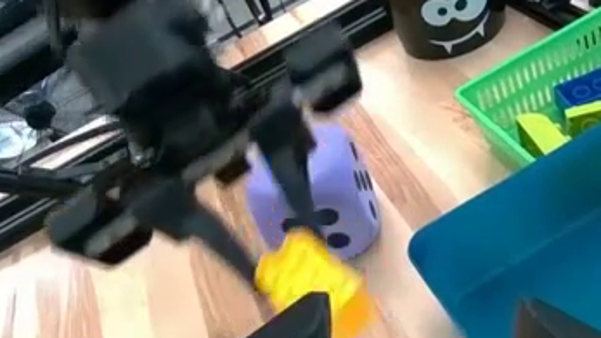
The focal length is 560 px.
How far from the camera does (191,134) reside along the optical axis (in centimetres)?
29.6

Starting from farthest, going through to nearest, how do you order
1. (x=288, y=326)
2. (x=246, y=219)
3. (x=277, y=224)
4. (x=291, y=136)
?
(x=246, y=219)
(x=277, y=224)
(x=291, y=136)
(x=288, y=326)

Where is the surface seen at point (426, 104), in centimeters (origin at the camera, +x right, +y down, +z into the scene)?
(11.9, -6.0, 52.4)

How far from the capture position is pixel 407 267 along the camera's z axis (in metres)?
0.40

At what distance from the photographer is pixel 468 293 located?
1.173ft

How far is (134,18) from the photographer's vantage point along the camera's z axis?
0.843ft

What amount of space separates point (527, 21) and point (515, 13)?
0.082ft

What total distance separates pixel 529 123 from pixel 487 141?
0.07 metres

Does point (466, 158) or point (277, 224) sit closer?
point (277, 224)

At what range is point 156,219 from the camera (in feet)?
0.94

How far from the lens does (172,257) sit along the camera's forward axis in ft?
1.70

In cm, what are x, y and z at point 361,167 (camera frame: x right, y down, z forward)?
(4.7, -0.1, 42.3)

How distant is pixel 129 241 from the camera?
32.2 centimetres

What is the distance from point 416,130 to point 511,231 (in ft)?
0.58

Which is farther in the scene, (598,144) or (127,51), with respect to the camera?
(598,144)

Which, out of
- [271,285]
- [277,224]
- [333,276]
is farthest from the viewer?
[277,224]

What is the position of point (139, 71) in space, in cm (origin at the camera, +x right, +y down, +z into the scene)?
(-6.8, -4.1, 25.6)

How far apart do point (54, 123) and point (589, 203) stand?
2.40m

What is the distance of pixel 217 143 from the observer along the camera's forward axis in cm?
29.9

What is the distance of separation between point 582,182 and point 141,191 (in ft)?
0.87

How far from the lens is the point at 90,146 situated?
73.1 centimetres

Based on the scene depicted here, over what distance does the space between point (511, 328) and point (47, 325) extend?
0.41m

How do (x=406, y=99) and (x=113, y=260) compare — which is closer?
(x=113, y=260)
